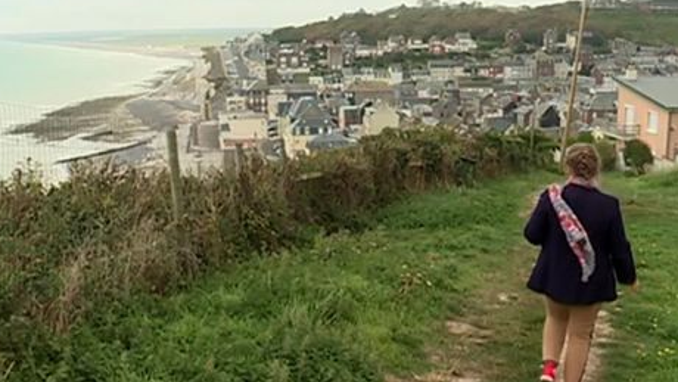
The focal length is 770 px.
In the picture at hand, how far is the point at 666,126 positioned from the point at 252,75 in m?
24.8

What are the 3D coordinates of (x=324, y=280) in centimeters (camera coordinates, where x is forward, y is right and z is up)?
(635, -11, -74)

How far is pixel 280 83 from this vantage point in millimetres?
17862

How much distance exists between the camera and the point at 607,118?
127 ft

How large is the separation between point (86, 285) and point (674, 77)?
120 feet

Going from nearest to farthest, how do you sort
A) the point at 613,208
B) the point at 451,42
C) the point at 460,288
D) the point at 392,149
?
the point at 613,208
the point at 460,288
the point at 392,149
the point at 451,42

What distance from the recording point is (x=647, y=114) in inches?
1415

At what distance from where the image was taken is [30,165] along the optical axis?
23.1 ft

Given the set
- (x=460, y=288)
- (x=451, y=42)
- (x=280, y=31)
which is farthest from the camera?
(x=451, y=42)

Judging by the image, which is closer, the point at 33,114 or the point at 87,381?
the point at 87,381

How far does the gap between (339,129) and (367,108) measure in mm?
3425

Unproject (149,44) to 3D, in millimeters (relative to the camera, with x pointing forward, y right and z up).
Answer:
(25024, -6114, 4714)

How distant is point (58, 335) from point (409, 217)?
21.4 ft

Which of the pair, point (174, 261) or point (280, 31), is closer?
point (174, 261)

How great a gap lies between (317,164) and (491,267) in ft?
8.38

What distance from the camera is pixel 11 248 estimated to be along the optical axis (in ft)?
18.4

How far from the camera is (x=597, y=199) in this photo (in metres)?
4.18

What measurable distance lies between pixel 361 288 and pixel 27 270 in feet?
8.22

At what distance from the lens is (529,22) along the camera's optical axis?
137ft

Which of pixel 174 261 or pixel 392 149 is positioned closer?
pixel 174 261

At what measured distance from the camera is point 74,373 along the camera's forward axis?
433 cm

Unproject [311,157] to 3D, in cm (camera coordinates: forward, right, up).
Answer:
(973, -34, 43)

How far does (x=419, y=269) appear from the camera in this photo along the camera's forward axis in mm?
7302
